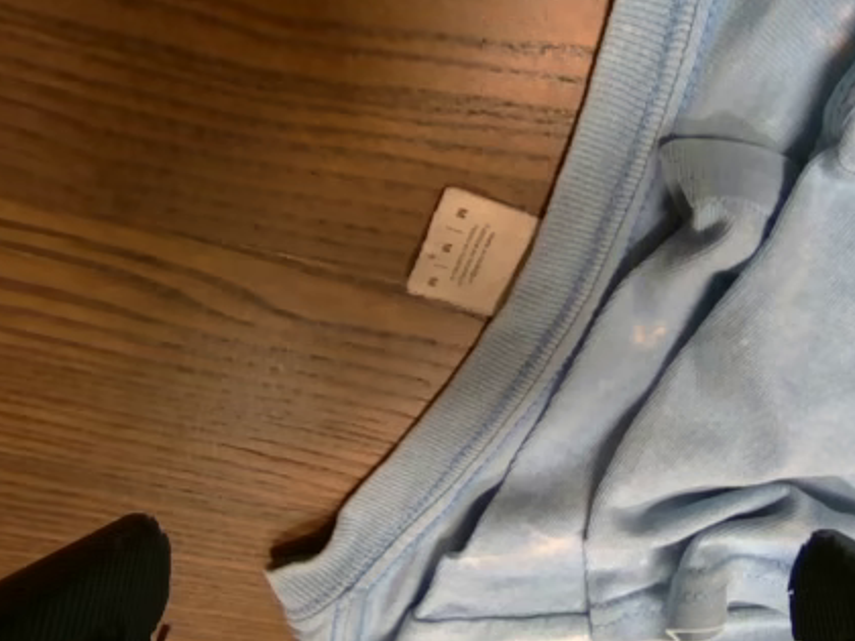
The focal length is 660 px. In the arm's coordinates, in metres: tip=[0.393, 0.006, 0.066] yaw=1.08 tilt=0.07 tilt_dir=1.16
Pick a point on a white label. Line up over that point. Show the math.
White label: at (479, 232)
Spot straight below the gripper: (461, 326)
Gap right in the picture ≈ 0.004 m
Gap up in the picture ≈ 0.024 m
Picture right, in the arm's axes = (cos(yaw), sin(yaw)) = (cos(1.08), sin(1.08)) = (0.471, 0.882)
Picture up, in the arm's axes = (-sin(yaw), cos(yaw)) = (-0.882, 0.471)
Move = gap right * picture right + gap up * picture up = 0.004 * (0.471, 0.882) + 0.024 * (-0.882, 0.471) = (-0.019, 0.015) m
Goal = tip + move = (0.393, 0.006) + (-0.019, 0.015) = (0.374, 0.021) m
Distance to move = sqrt((-0.019)^2 + 0.015^2) = 0.024 m
Already lined up (within 0.02 m)? 0.024 >= 0.02, so no
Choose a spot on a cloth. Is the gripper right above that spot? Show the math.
Cloth: at (805, 346)
Spot straight below the gripper: (461, 326)
Gap right in the picture ≈ 0.085 m
Gap up in the picture ≈ -0.004 m
Picture right, in the arm's axes = (cos(yaw), sin(yaw)) = (cos(1.08), sin(1.08)) = (0.471, 0.882)
Picture up, in the arm's axes = (-sin(yaw), cos(yaw)) = (-0.882, 0.471)
Move = gap right * picture right + gap up * picture up = 0.085 * (0.471, 0.882) + (-0.004) * (-0.882, 0.471) = (0.044, 0.073) m
Goal = tip + move = (0.393, 0.006) + (0.044, 0.073) = (0.437, 0.079) m
Distance to move = sqrt(0.044^2 + 0.073^2) = 0.085 m
Lined up (within 0.02 m)? 0.085 >= 0.02, so no
